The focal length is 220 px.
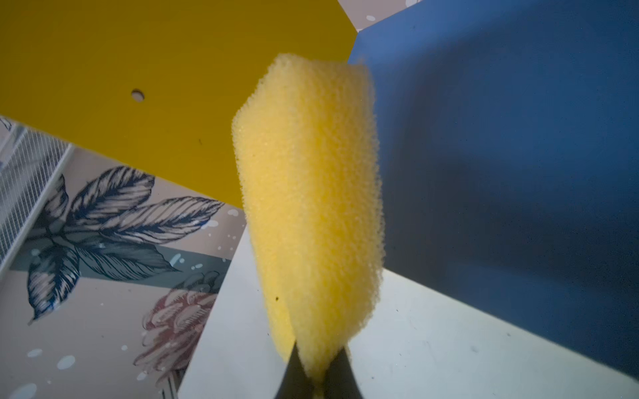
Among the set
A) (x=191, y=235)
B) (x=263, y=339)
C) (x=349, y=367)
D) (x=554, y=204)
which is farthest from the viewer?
(x=191, y=235)

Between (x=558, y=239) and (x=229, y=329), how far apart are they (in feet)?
1.67

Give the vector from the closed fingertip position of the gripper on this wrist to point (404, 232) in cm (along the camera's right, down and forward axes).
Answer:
(5.0, -3.1, 3.4)

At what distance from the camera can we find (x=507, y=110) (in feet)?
0.37

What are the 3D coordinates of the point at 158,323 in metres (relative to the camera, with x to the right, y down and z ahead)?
(-0.367, 0.272, 0.513)

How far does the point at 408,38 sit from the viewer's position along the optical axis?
0.18m

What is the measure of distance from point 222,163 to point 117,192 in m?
0.42

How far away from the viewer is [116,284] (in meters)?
0.46

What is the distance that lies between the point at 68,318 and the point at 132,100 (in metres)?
0.53

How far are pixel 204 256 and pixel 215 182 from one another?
473mm

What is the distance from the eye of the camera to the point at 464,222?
110mm

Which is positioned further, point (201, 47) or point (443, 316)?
point (443, 316)

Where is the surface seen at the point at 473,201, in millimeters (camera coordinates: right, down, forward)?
(76, 3, 110)

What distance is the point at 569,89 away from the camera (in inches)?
3.93

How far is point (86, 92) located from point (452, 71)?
0.21m

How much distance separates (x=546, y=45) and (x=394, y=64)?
0.299 feet

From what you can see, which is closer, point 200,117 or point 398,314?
point 200,117

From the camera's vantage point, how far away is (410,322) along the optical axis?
239 millimetres

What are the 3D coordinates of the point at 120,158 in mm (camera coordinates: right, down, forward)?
(-110, -20, 124)

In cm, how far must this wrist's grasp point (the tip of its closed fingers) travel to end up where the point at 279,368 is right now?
30.9

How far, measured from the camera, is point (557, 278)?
0.08 metres

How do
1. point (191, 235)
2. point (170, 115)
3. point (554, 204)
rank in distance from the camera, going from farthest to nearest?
point (191, 235) → point (170, 115) → point (554, 204)

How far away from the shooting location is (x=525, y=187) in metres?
0.10

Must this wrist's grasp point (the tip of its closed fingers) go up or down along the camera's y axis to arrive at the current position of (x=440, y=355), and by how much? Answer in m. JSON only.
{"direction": "down", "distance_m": 0.091}

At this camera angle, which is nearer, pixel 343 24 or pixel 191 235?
pixel 343 24

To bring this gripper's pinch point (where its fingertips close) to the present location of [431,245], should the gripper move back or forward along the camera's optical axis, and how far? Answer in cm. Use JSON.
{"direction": "forward", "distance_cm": 2.2}

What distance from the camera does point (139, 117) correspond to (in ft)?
0.42
